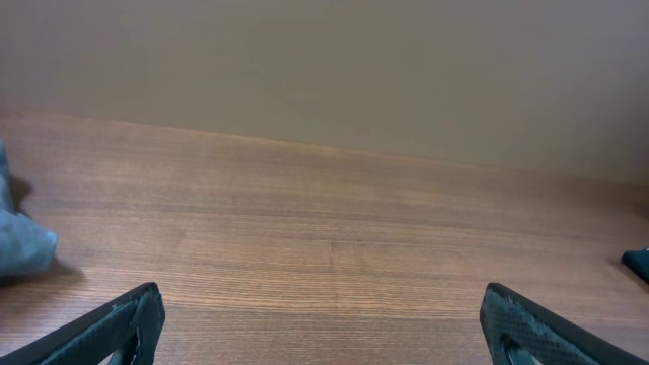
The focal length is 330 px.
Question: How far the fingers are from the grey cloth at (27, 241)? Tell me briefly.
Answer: Distance is 276 mm.

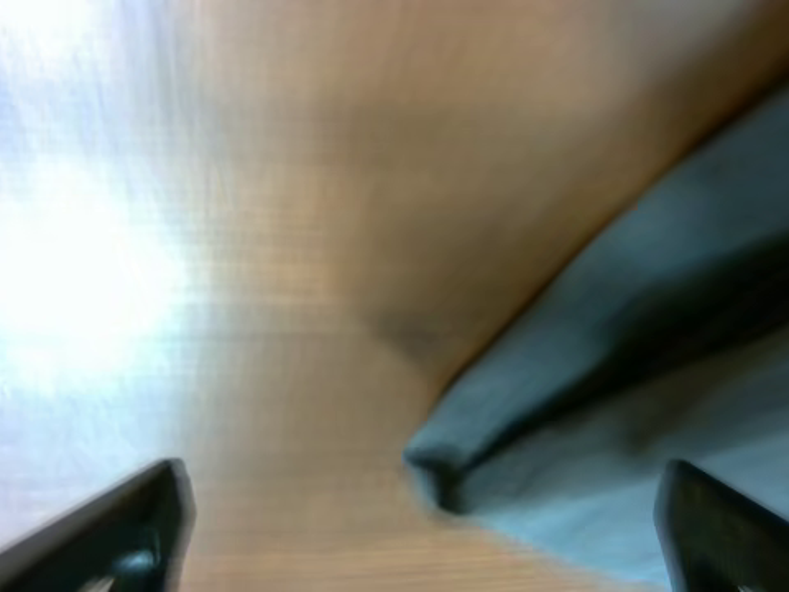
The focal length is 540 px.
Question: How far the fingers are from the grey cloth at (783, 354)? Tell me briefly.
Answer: Distance is 103 mm.

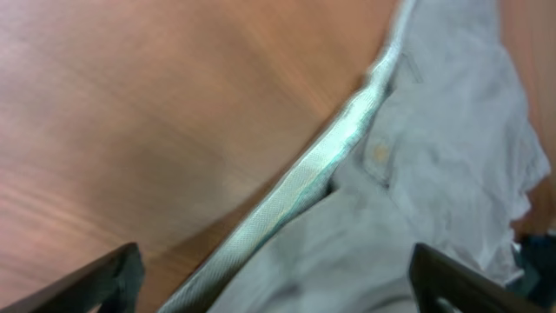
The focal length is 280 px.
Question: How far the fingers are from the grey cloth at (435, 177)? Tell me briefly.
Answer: Distance is 298 mm.

